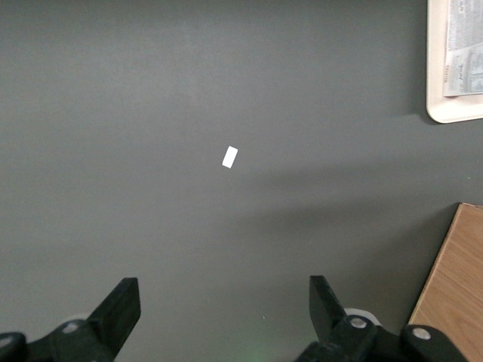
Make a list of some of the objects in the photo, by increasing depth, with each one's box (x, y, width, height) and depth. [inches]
printed newspaper sheet: [443, 0, 40, 97]; 19.5 in
beige plastic tray: [426, 0, 57, 123]; 20.2 in
brown wooden box: [409, 204, 74, 158]; 20.6 in
small white paper piece: [222, 146, 16, 22]; 21.1 in

